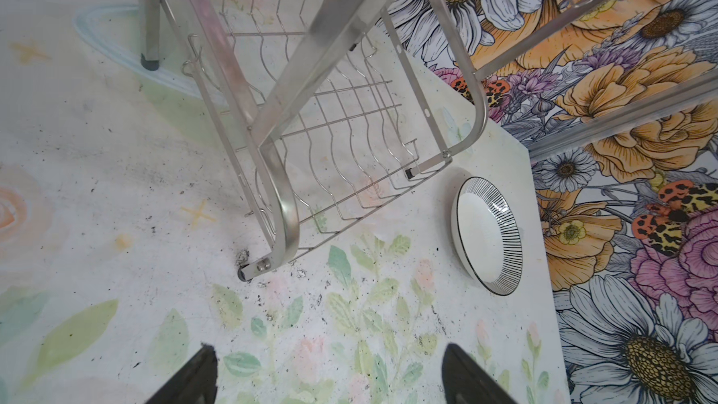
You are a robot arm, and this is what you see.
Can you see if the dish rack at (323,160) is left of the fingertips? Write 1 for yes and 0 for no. 1
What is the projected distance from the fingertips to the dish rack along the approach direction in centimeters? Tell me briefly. About 29.4 cm along the axis.
